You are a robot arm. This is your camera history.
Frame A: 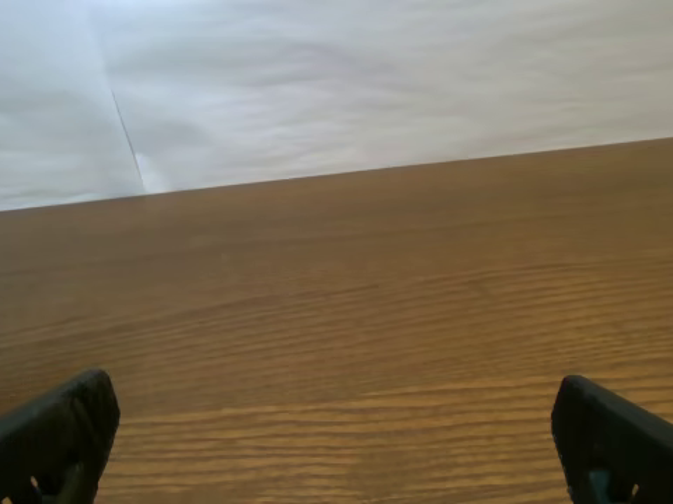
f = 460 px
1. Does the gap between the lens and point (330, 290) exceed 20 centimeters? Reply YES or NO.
YES
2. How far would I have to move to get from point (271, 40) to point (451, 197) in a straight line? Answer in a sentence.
They're about 28.1 centimeters apart.
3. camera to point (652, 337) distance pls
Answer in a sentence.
The camera is 33.4 centimeters from point (652, 337).
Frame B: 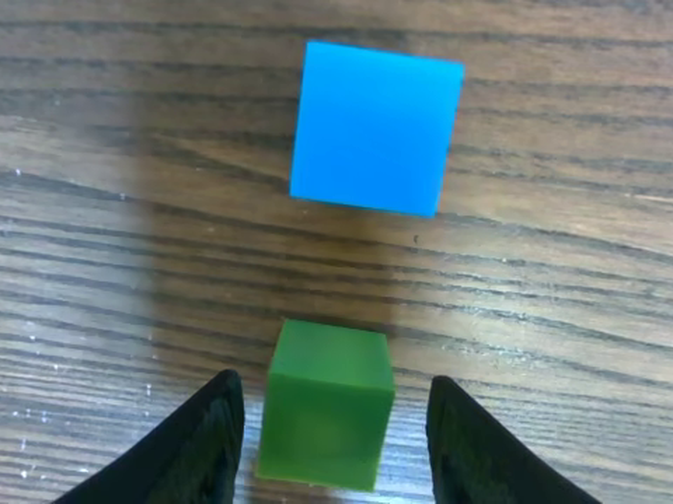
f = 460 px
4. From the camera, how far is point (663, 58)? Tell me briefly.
Roughly 10.0 centimeters.
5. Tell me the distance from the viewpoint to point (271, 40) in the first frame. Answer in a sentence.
The camera is 54.0 centimeters from point (271, 40) in the first frame.
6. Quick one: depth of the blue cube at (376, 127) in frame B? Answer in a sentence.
The camera is 8.0 centimeters from the blue cube at (376, 127) in frame B.
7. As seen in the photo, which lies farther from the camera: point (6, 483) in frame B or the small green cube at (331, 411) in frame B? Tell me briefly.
Looks like point (6, 483) in frame B.
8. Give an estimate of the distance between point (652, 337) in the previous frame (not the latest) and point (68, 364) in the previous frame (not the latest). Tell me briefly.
About 44.6 centimeters.
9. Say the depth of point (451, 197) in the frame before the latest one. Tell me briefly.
Depth: 54.8 centimeters.
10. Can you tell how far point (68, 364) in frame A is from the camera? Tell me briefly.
Somewhere near 36.1 centimeters.
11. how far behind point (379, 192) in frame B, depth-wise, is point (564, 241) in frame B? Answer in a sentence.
Depth difference is 2.9 centimeters.
